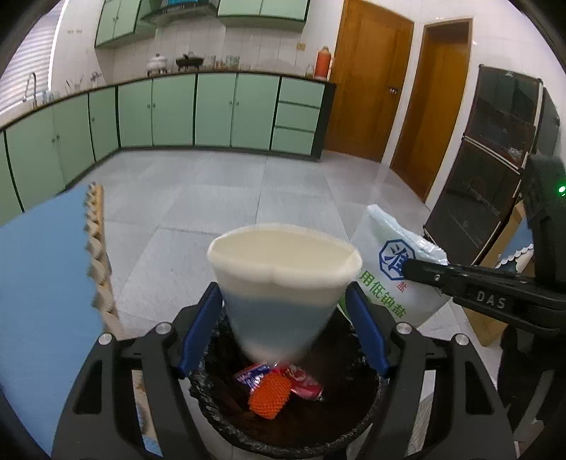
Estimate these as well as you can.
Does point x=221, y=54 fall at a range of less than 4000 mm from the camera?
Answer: Yes.
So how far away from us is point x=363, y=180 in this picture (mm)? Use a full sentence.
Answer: The distance between the lens and point x=363, y=180 is 1811 mm.
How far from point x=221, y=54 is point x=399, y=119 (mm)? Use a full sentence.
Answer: Point x=399, y=119 and point x=221, y=54 are 2139 mm apart.
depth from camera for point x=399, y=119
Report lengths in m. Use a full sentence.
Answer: The range from the camera to point x=399, y=119 is 2.057 m.
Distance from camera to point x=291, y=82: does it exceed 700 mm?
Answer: Yes.
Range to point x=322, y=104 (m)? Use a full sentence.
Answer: Point x=322, y=104 appears at a camera distance of 1.606 m.
